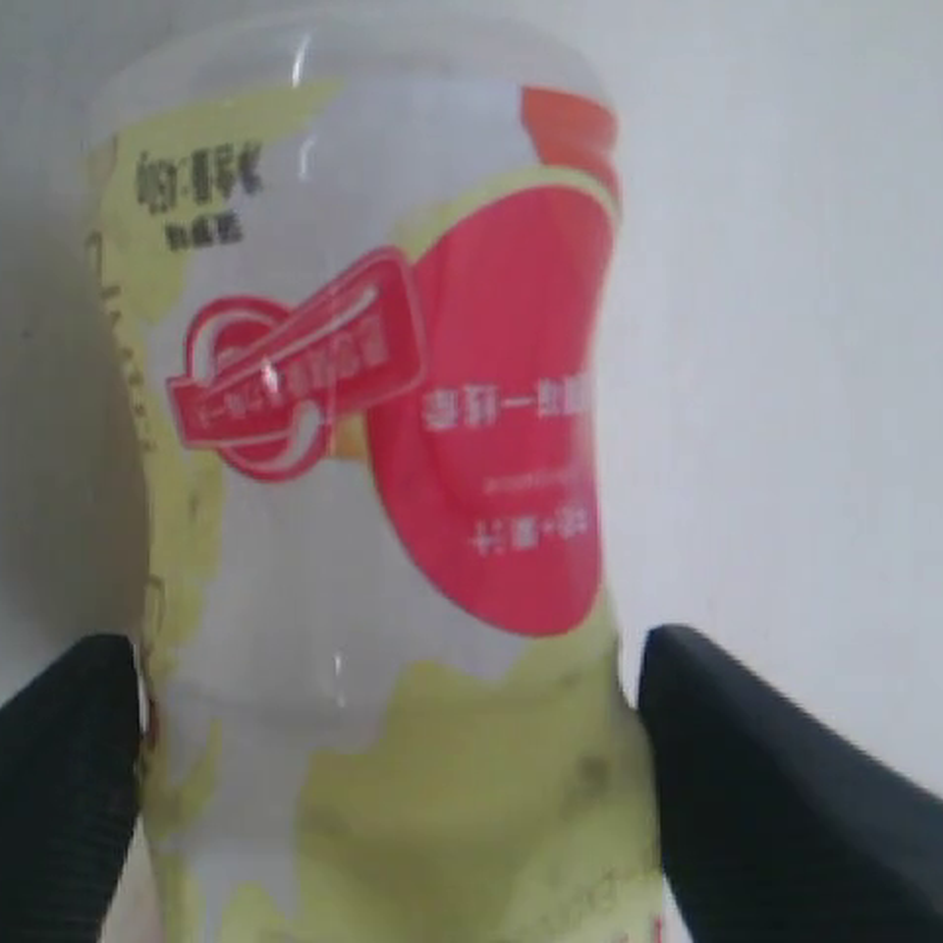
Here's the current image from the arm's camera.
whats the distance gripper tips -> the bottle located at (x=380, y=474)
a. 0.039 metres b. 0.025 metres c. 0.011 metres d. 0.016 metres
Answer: a
